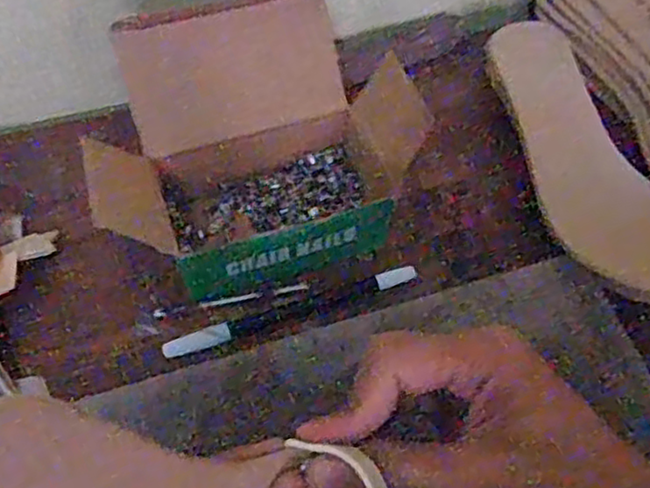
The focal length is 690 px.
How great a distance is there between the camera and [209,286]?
37.5 cm

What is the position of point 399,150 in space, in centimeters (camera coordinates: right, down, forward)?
(4.4, -5.4, 42.7)

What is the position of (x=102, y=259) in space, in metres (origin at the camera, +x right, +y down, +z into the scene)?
(-0.123, 0.010, 0.375)

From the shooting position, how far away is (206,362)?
1.146 ft

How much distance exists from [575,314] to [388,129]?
155mm

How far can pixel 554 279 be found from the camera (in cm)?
38.0

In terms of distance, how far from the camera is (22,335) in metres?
0.349

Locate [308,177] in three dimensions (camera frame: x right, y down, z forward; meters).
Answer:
(-0.011, -0.037, 0.414)

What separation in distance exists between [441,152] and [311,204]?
8.9 cm

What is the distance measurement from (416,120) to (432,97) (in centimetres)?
1.9

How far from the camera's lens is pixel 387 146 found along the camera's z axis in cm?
42.6

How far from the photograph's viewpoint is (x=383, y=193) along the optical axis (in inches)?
16.21

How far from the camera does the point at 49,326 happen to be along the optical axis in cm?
35.5

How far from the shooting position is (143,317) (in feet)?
1.209

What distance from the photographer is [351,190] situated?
0.409 m
